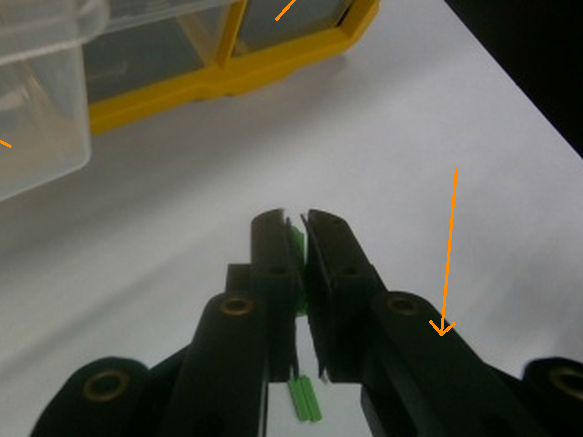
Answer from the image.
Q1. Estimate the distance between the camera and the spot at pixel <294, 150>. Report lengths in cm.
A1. 30 centimeters

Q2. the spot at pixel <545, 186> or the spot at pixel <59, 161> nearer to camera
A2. the spot at pixel <59, 161>

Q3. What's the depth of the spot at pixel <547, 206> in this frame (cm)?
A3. 38 centimeters

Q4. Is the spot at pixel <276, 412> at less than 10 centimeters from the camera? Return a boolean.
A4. false

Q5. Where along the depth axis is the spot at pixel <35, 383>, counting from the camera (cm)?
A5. 19 centimeters

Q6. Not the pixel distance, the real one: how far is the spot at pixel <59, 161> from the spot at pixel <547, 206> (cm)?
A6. 40 centimeters

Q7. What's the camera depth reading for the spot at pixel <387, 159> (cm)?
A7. 33 centimeters

